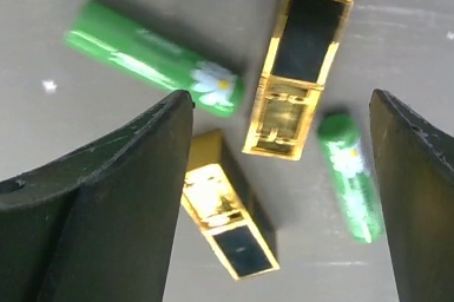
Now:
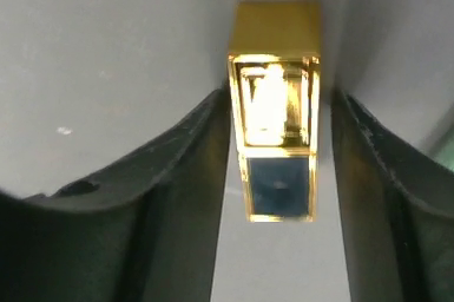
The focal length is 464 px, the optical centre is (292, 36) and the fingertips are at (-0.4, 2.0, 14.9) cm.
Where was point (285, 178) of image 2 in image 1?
[241, 243]
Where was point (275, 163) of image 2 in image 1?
[229, 234]
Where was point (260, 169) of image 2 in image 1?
[223, 242]
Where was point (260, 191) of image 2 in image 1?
[232, 258]
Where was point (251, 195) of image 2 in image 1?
[229, 262]
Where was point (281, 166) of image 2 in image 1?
[234, 236]
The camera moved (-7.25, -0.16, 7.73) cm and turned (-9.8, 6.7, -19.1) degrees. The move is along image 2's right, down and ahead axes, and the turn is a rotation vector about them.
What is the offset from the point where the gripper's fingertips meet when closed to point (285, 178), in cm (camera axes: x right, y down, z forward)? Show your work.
Match in image 1: (241, 243)
Lens distortion: small
With the camera's turn undone = (241, 243) rotated by (9.8, -6.7, 19.1) degrees = (139, 124)
Shift in x = 139 − 285 = -146 px
Pixels from centre = 139 − 292 = -153 px
Depth = (focal length × move right − pixels from centre × move ahead) / shift = (464 × (-7.25) − (-153) × 7.73) / (-146) = (-3364 − (-1182.69)) / (-146) = -2181.31 / (-146) = 14.9 cm
Right of the camera = (x − centre x) × depth / focal length = (285 − 292) × 14.9 / 464 = -0.2 cm
Down from the camera = (y − centre y) × depth / focal length = (178 − 36) × 14.9 / 464 = 4.6 cm
From the fingertips = (right, down, depth) − fingertips = (-0.2, 4.6, 14.9) − (-0.4, 2.0, 14.9) = (0.2, 2.6, 0.0) cm
If I closed now, would that point be between the fingertips? maybe
